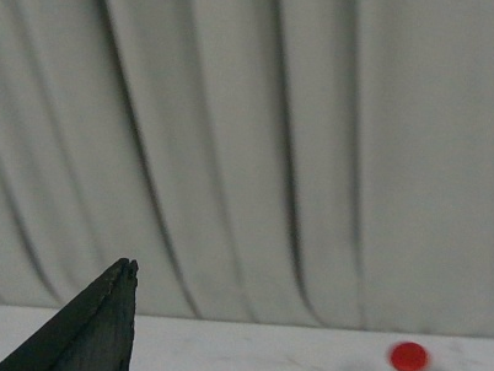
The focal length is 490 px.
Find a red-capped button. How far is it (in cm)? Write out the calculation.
Position in the image: (411, 359)
Edges: (390, 359), (429, 359)
Apparent span = 429 - 390 = 39 px
True span ~ 3.6 cm
Distance from the camera = focal length * true span / apparent span = 490 * 3.6 / 39 = 45.2 cm
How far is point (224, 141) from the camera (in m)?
0.515
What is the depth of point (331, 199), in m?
0.520
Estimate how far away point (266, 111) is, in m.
0.495
